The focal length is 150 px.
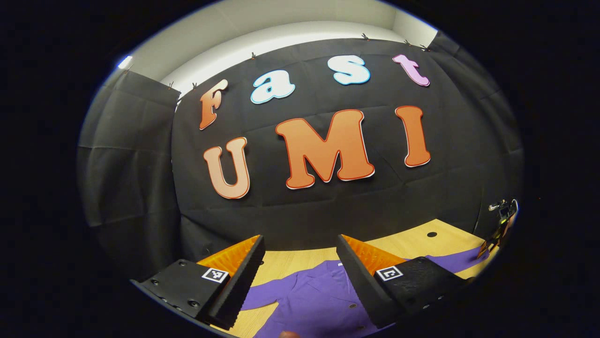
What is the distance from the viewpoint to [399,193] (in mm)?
580

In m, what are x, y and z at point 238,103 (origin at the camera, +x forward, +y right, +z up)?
(0.731, -0.350, 0.447)

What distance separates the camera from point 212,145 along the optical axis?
0.775m

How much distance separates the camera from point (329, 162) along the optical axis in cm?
63.5

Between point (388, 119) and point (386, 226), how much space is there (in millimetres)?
601

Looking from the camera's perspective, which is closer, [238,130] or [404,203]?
[404,203]

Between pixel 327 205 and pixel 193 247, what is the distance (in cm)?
101.2

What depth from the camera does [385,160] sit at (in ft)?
1.918

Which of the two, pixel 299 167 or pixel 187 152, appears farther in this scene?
pixel 187 152

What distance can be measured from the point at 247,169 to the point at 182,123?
0.780 meters

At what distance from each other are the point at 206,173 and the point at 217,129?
0.314 metres

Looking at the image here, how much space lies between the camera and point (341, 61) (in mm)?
591

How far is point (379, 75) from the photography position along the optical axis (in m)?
0.554

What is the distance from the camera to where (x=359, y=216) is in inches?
25.57

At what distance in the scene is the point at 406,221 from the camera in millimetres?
600

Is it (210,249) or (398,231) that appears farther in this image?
(210,249)

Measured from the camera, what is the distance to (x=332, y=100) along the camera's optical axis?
0.618 metres

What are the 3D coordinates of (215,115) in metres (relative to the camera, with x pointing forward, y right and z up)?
(0.771, -0.519, 0.394)

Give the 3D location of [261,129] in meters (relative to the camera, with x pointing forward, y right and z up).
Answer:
(0.700, -0.185, 0.237)

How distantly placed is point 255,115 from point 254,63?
1.571ft

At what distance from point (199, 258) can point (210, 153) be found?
0.865 m
